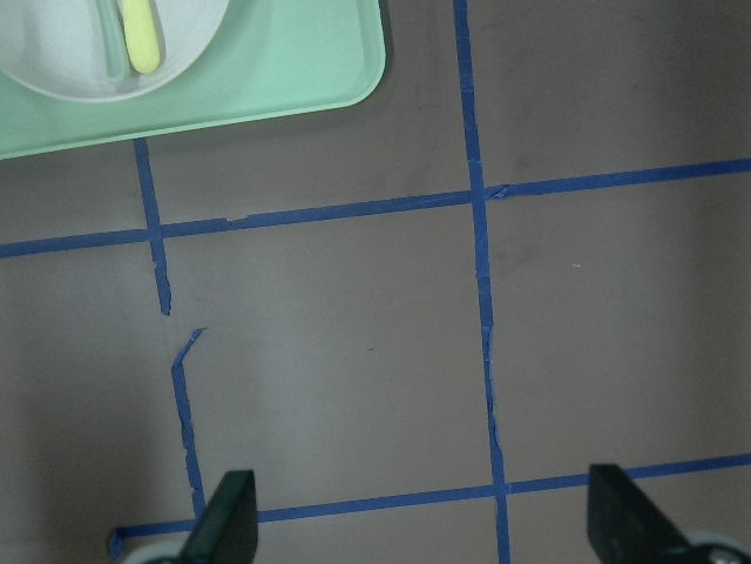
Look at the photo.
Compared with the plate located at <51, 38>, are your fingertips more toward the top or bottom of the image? bottom
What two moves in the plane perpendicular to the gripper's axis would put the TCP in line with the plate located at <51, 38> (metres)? left 0.246 metres; up 0.208 metres
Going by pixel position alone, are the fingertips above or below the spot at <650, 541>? above
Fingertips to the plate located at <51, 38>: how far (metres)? 0.404 metres
